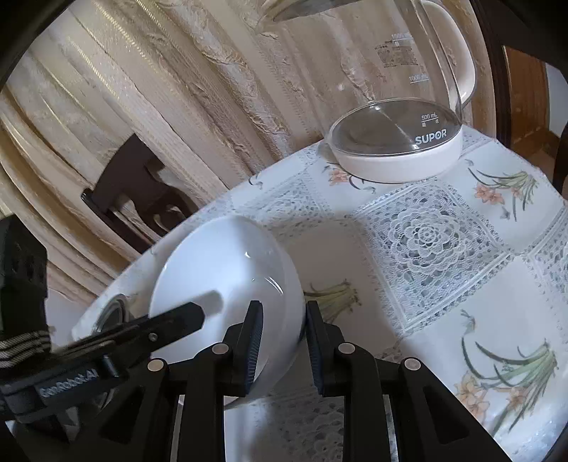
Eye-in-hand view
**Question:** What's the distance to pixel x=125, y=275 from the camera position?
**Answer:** 0.334 m.

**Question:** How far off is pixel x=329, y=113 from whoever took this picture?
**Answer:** Estimated at 0.478 m.

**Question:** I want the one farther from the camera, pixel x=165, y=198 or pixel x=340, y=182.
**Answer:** The more distant is pixel x=165, y=198.

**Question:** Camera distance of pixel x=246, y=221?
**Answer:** Approximately 0.131 m.

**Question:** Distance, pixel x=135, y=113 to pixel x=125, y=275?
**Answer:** 0.323 m or so.

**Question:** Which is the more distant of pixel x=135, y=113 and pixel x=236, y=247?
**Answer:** Pixel x=135, y=113, it's more distant.

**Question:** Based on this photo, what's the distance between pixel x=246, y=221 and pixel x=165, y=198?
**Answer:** Roughly 0.529 m in a straight line.

